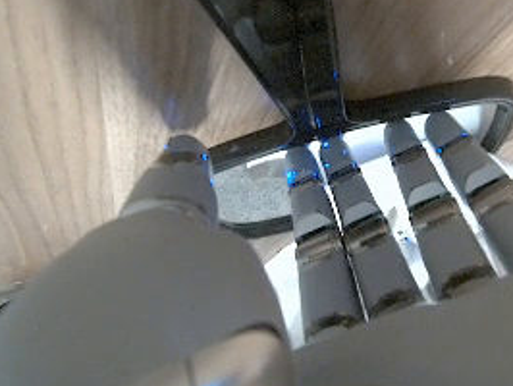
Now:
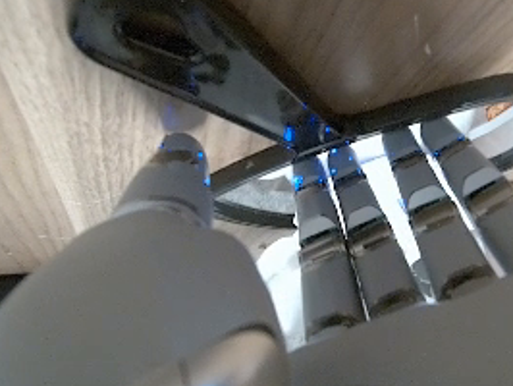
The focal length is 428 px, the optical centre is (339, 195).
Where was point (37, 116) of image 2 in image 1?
[116, 131]
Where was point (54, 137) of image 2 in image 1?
[125, 150]
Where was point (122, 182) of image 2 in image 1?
hidden
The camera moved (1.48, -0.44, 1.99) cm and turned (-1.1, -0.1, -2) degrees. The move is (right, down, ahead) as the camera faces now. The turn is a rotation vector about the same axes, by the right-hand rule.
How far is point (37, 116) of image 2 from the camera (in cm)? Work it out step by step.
In image 1: (116, 131)
Lens distortion: small, but non-square pixels can throw off triangulation
Depth ≈ 13.0 cm
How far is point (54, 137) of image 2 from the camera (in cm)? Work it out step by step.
In image 1: (125, 150)
Lens distortion: small, but non-square pixels can throw off triangulation
Depth ≈ 14.5 cm
